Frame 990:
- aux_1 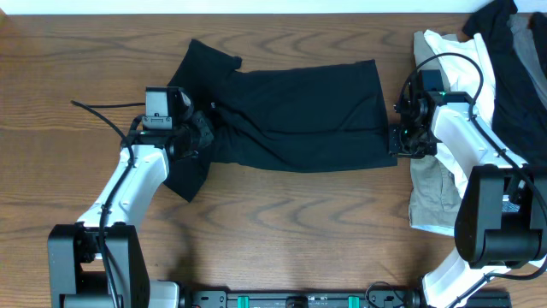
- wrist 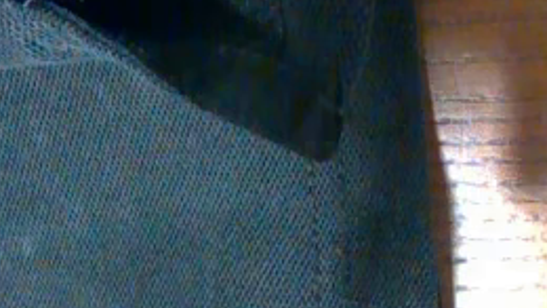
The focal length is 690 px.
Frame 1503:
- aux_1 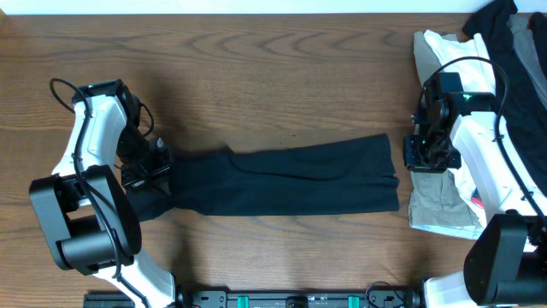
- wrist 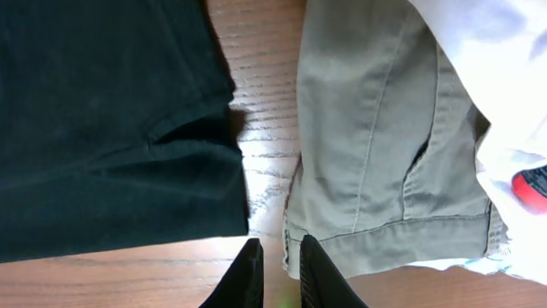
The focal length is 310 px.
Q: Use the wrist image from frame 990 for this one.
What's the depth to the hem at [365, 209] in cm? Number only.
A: 11.5
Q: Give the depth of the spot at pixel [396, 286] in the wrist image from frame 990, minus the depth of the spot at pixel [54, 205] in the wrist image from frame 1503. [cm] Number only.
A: -8.9
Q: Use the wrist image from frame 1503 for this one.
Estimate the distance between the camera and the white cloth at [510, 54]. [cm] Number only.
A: 12.0
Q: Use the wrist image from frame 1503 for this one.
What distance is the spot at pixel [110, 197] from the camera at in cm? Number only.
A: 20.4
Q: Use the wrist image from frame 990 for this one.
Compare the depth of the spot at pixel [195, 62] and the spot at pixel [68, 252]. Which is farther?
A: spot at pixel [68, 252]
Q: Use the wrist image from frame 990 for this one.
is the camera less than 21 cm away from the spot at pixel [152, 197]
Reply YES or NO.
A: YES.
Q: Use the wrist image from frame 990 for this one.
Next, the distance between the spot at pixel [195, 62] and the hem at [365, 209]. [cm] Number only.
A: 3.6
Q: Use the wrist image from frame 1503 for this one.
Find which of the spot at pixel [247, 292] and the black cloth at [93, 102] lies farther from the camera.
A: black cloth at [93, 102]
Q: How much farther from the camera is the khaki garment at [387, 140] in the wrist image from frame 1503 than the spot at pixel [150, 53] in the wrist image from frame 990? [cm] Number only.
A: 5.0
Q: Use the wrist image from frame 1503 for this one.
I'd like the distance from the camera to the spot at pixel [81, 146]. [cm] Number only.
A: 18.5
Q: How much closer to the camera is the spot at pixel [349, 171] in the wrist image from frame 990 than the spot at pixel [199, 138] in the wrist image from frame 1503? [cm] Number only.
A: 6.9
